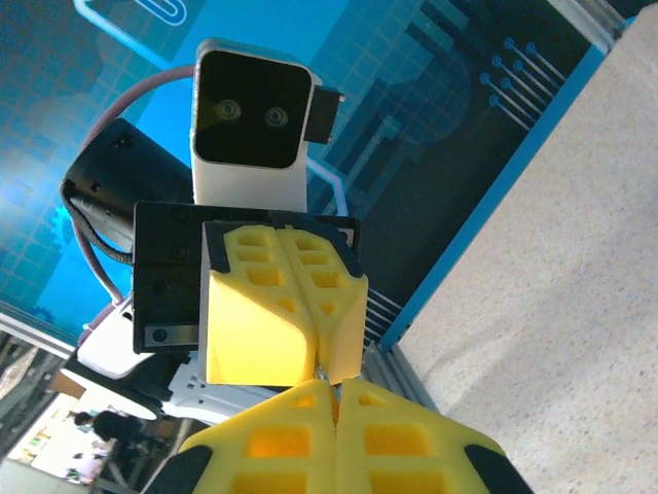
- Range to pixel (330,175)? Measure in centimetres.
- Depth: 74.8 centimetres.
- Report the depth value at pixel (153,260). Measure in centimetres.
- About 15.8 centimetres from the camera.
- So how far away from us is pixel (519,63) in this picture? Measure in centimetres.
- 73.9 centimetres, roughly.
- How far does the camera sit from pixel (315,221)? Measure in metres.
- 0.163 metres.
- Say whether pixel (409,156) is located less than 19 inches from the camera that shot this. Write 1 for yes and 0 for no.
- 0
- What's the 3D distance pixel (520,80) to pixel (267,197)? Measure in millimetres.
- About 752 millimetres.
